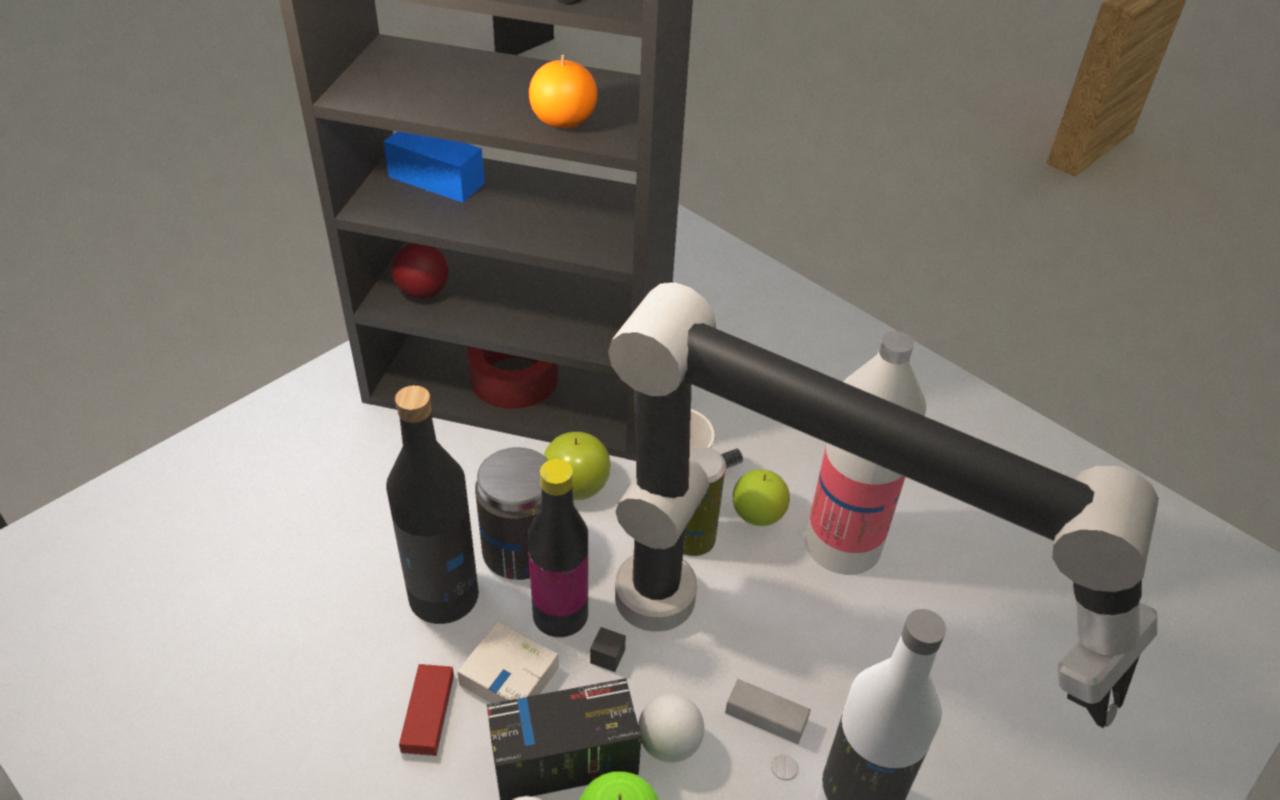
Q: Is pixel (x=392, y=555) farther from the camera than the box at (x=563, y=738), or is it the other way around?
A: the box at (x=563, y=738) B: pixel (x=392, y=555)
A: B
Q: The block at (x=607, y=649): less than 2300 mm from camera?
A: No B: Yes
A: B
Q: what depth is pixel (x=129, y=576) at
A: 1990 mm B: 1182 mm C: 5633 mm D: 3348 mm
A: B
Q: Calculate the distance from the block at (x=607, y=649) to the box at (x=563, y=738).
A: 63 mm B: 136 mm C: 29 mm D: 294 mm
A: B
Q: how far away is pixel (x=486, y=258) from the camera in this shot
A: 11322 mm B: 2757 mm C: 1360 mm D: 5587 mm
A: C
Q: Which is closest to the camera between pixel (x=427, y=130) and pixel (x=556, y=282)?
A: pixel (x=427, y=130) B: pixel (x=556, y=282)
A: A
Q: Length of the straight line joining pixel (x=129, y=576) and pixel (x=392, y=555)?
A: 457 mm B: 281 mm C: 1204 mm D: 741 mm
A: B
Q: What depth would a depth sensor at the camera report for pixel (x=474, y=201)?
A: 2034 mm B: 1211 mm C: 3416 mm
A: B
